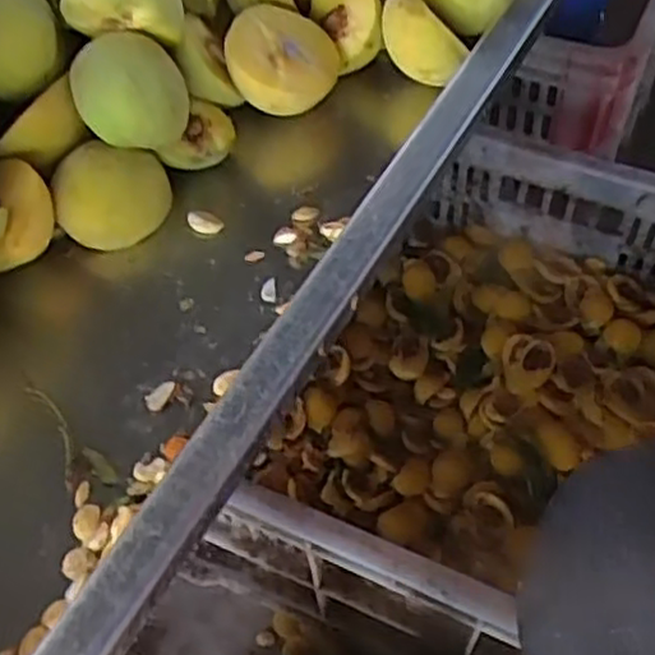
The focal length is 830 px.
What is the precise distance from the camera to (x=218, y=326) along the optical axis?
40.8 cm

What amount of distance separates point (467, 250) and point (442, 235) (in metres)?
0.039

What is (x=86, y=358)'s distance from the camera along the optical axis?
425mm

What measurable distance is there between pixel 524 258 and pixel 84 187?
0.398 meters

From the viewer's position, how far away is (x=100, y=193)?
426 millimetres

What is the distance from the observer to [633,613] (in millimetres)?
279

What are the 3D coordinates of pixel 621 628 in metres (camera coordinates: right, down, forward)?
(0.100, 0.103, 0.280)

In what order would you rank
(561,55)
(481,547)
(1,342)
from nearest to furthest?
(1,342)
(481,547)
(561,55)

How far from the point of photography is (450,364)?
2.169 feet

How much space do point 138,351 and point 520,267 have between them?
0.391 meters

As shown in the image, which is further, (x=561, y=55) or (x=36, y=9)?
(x=561, y=55)

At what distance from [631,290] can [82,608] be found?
0.523 metres

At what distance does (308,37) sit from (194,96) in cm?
7.6

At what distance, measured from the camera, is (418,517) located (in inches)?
23.70

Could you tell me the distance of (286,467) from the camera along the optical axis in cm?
62.9

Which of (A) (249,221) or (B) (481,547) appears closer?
(A) (249,221)

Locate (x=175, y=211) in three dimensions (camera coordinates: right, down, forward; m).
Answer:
(-0.084, -0.064, 0.460)

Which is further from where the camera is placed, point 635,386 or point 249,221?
point 635,386

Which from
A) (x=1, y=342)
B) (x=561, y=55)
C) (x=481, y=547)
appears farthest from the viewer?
(x=561, y=55)

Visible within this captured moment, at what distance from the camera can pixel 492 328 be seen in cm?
65.6

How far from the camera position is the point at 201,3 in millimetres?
487

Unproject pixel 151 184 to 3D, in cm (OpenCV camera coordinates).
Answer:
(-9.4, -7.6, 44.6)

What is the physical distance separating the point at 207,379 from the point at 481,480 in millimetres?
274
